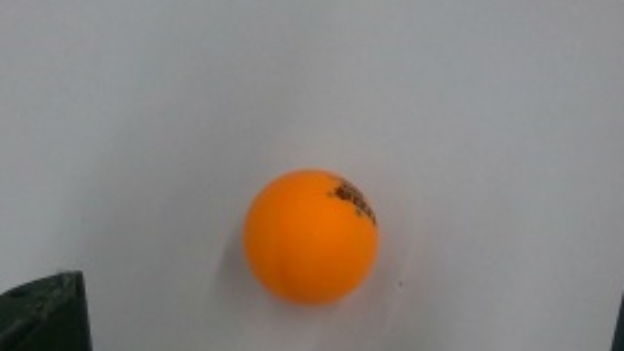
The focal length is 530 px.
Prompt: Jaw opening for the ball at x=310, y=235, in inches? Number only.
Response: 1.5

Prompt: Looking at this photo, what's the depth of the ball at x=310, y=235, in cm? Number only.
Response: 14.7

